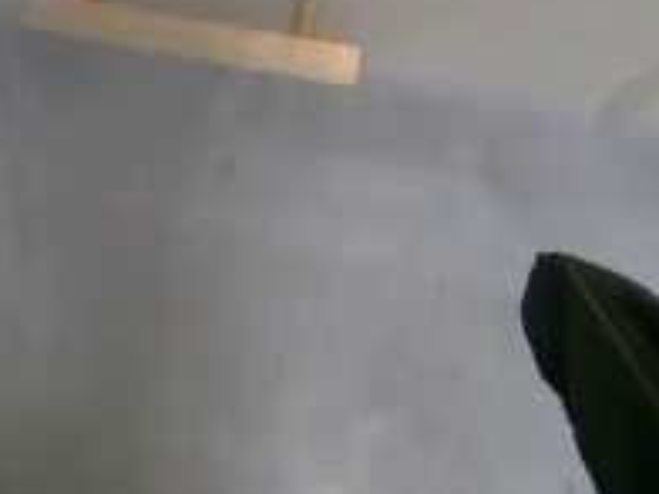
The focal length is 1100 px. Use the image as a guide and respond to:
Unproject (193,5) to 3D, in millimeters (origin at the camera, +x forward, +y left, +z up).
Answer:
(506, 63, 110)

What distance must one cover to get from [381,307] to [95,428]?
191 mm

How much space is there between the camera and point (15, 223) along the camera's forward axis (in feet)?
2.216

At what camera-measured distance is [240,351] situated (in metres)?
0.690

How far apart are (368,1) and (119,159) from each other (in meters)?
0.256

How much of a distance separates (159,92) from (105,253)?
4.23 inches

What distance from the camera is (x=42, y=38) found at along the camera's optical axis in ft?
2.263

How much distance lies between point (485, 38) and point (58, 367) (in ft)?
1.052

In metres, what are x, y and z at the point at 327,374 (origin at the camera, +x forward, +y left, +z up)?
(0.697, 0.004, -0.079)

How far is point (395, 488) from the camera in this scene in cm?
69.7

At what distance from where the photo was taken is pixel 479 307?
717 millimetres

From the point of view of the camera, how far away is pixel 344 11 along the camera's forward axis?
499mm

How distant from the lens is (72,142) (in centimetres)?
68.5

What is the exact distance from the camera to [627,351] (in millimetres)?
122

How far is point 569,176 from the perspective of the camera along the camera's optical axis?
73.0 centimetres

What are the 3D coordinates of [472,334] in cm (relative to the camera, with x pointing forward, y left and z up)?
(71.5, -8.2, -5.4)
